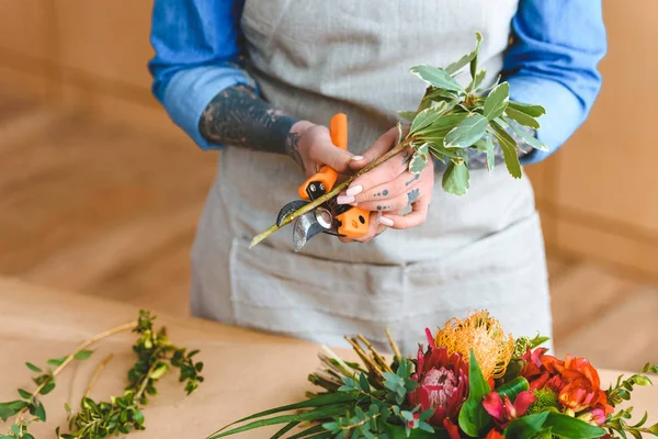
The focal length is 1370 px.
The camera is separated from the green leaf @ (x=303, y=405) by 1.48 m.
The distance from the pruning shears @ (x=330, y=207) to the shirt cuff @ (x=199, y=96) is 0.38 m.
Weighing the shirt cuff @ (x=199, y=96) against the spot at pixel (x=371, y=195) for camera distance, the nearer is the spot at pixel (x=371, y=195).
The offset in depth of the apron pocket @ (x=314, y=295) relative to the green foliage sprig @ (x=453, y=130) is 0.49 m.
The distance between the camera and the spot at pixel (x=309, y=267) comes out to 1.90 m.
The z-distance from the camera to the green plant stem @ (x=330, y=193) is 1.52 m.
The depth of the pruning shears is 1.54 m.
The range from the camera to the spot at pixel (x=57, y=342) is 1.74 m.
